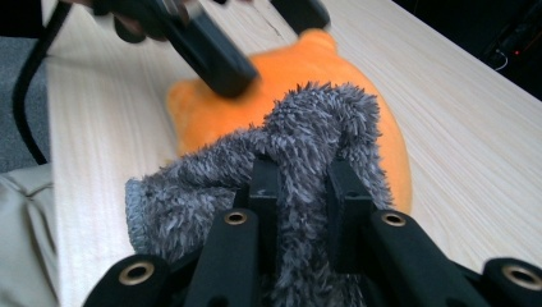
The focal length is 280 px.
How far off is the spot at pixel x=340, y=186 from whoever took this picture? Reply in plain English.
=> Maybe 7.7 centimeters.
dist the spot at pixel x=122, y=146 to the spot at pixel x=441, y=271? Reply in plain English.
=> approx 22.1 centimeters
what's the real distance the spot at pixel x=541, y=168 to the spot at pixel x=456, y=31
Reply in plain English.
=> 138.7 centimeters
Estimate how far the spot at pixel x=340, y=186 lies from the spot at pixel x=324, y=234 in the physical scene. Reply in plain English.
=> I get 1.7 centimeters.
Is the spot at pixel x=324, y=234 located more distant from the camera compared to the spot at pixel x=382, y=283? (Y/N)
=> Y
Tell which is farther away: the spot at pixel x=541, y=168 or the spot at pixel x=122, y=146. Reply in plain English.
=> The spot at pixel x=541, y=168 is further.
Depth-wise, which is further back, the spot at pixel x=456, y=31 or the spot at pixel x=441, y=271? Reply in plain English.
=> I think the spot at pixel x=456, y=31.
